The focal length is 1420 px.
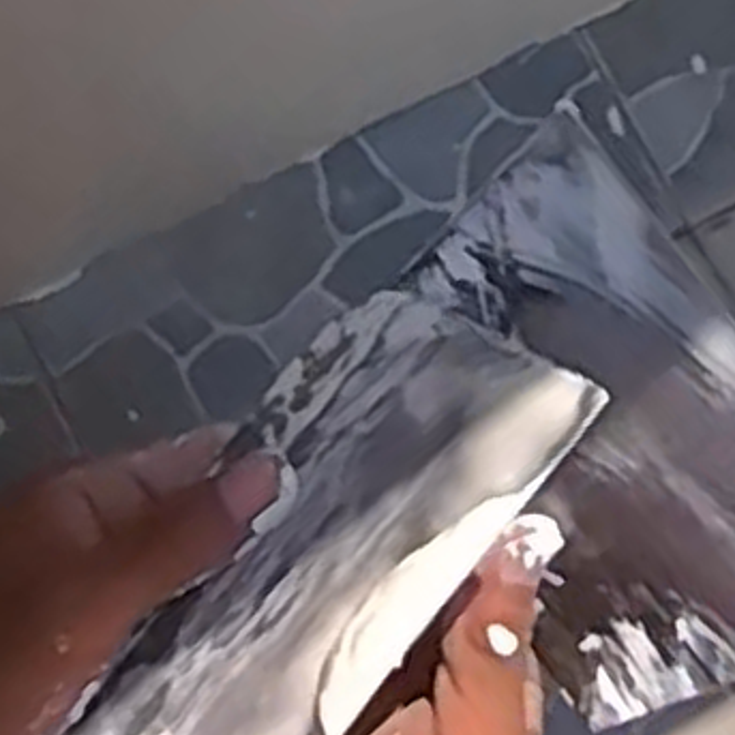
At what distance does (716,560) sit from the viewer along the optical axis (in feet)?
1.148

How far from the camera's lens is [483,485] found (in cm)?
30.3

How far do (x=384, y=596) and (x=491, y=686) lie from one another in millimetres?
66

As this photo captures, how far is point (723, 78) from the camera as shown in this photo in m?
0.881

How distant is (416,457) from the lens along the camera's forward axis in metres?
0.322

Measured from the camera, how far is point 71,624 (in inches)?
12.83

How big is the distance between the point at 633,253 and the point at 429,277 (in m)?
0.051

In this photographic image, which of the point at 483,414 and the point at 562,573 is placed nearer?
the point at 483,414

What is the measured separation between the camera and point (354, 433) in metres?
0.338

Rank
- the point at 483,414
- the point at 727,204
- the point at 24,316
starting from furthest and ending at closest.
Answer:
1. the point at 727,204
2. the point at 24,316
3. the point at 483,414

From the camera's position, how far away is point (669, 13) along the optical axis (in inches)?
34.48

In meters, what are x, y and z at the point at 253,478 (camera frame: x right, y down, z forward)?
(-0.027, 0.026, 0.335)

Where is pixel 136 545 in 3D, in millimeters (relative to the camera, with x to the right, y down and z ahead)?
(-54, 42, 332)

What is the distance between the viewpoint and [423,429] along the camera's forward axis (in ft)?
1.067

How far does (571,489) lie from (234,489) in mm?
86

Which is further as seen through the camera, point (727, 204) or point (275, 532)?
point (727, 204)

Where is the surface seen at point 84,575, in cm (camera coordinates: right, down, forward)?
(-6.6, 4.8, 32.9)

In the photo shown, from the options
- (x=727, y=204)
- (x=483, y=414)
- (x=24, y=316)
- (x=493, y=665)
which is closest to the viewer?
(x=483, y=414)

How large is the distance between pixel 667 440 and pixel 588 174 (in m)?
0.067

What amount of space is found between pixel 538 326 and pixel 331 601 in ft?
0.289

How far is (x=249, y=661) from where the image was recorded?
0.319 metres

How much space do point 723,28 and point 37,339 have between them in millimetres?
458
